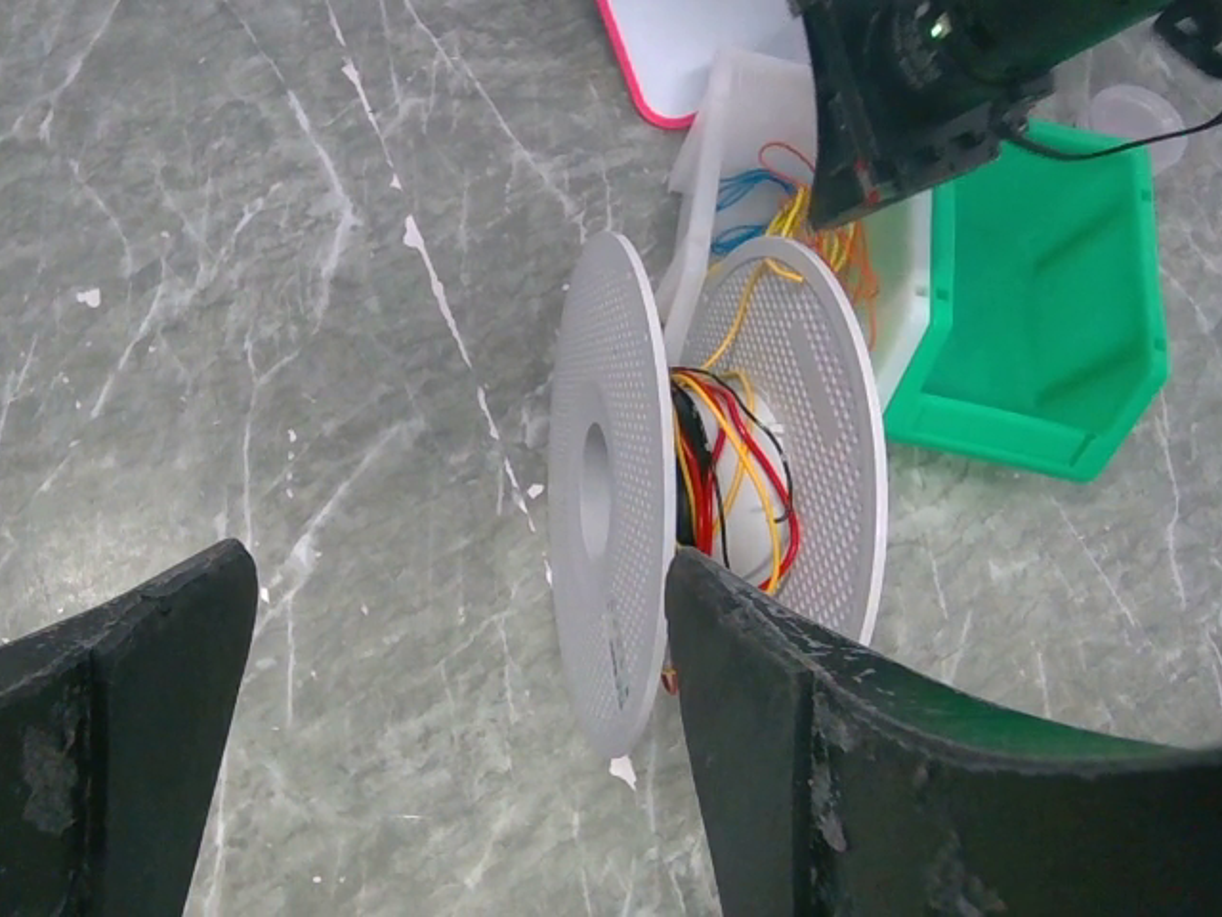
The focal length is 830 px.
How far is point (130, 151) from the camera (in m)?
0.472
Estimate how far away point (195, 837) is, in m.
0.121
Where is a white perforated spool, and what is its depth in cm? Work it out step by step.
Location: (610, 386)
Edges: (611, 234), (611, 757)
Apparent size = 757 - 234 = 523 px
Actual size ≈ 18.4 cm
Depth = focal length * actual size / apparent size = 830 * 18.4 / 523 = 29.2 cm
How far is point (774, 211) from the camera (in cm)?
49.3
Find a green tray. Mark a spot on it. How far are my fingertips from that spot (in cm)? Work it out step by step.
Where the fingertips would meet: at (458, 560), depth ≈ 14.9 cm
Green tray: at (1037, 373), depth ≈ 47.5 cm
Forward = object depth - fingertip depth = 47.5 - 14.9 = 32.6 cm
Right of the fingertips ≈ 32.3 cm
Down from the fingertips ≈ -7.0 cm
Total distance = sqrt(forward^2 + right^2 + down^2) = sqrt(32.6^2 + 32.3^2 + (-7.0)^2) = 46.4 cm
